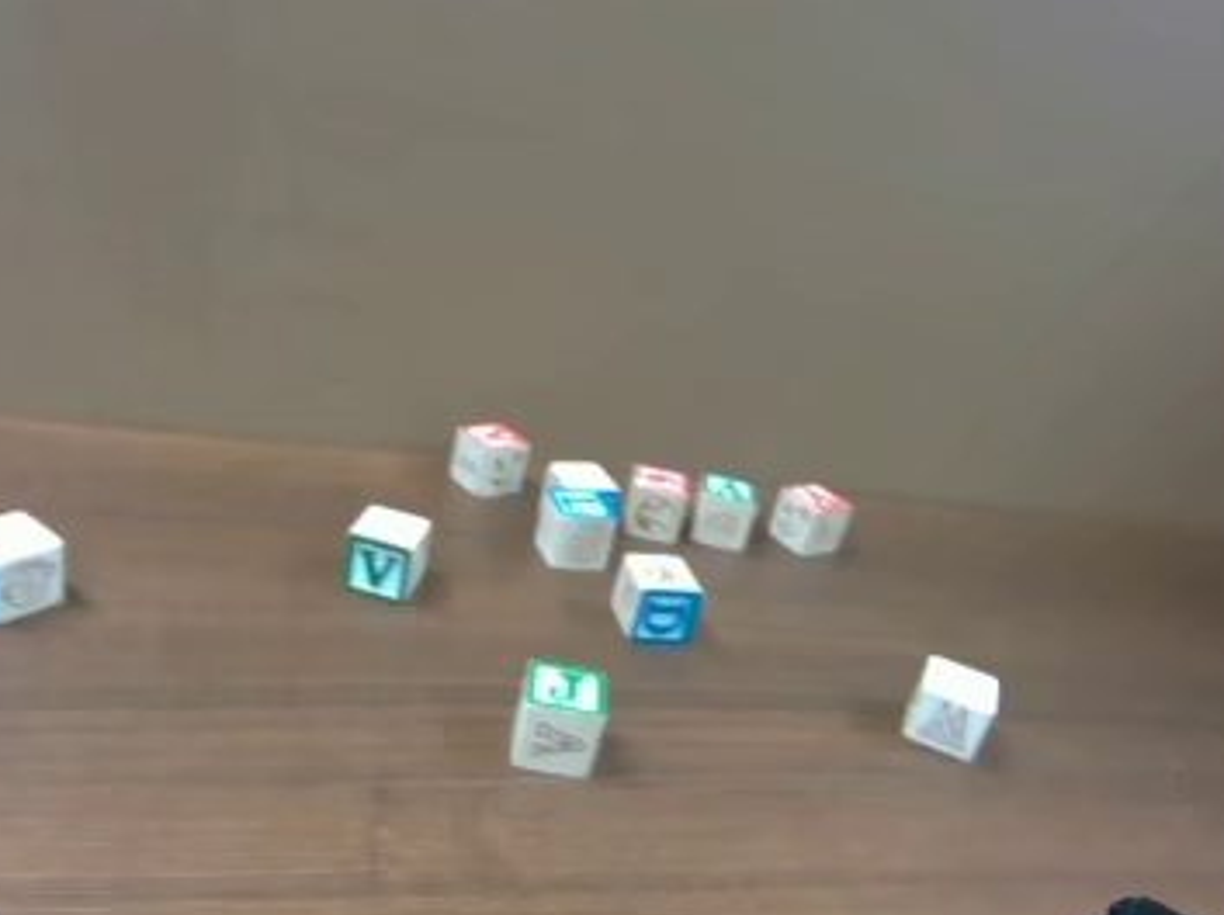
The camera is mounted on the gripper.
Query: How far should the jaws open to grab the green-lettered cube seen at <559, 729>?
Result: 3.3cm
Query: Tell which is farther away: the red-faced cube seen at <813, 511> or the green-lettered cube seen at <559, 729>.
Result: the red-faced cube
